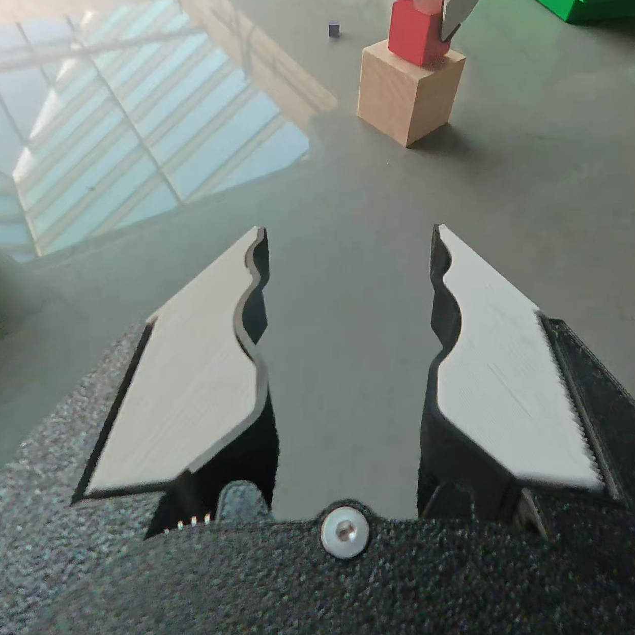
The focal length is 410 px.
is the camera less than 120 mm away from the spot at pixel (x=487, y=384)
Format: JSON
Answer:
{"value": true}
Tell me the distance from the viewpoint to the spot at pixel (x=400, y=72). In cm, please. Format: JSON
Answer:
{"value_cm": 24.3}
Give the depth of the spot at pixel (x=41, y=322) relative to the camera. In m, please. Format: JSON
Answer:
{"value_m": 0.211}
